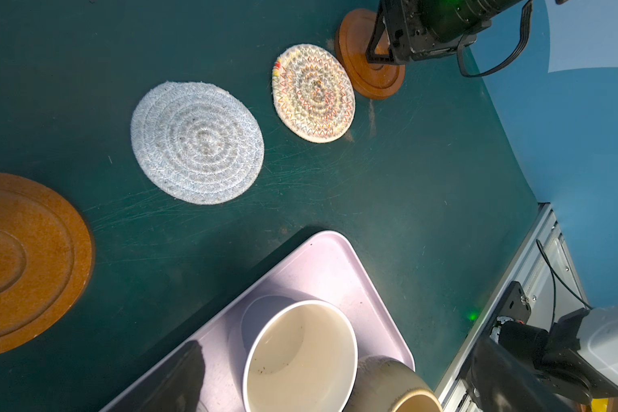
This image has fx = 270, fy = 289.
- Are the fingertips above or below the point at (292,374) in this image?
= above
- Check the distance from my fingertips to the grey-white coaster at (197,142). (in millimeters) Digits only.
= 214
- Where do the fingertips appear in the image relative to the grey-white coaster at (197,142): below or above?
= below
